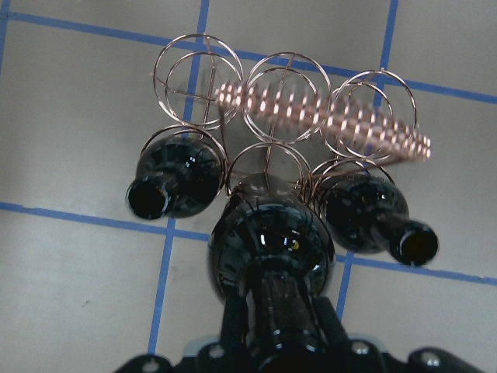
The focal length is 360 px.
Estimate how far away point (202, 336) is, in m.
0.47
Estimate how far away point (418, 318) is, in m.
0.48
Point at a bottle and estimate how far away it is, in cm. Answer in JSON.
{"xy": [158, 194], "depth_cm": 20.8}
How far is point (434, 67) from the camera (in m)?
0.46
